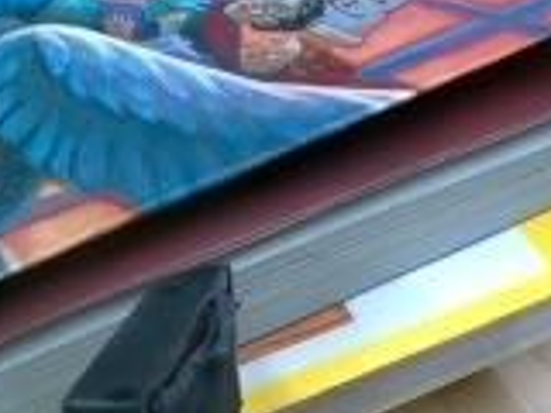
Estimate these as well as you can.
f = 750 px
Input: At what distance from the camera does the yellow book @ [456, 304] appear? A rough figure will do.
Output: about 0.15 m
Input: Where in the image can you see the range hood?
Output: no range hood visible
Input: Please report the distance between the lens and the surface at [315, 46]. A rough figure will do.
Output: about 0.14 m
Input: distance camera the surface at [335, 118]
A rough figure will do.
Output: about 0.12 m
